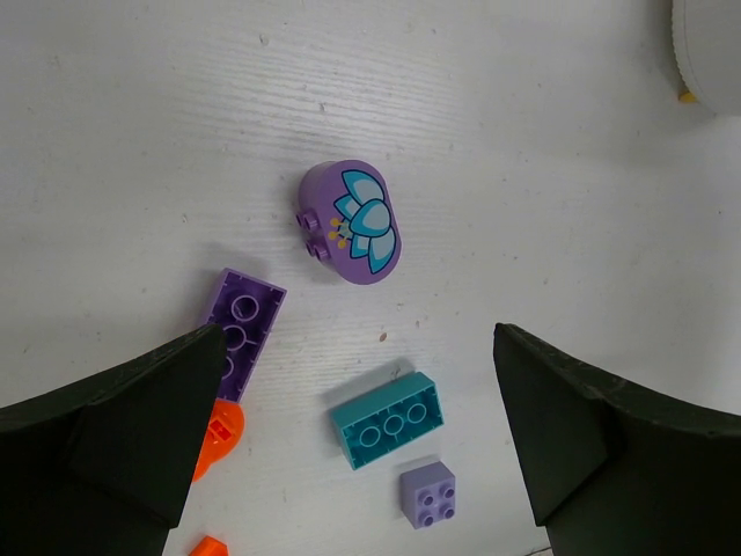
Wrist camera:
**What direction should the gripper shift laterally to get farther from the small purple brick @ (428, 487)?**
left

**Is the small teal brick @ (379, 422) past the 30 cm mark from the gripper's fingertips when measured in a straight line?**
No.

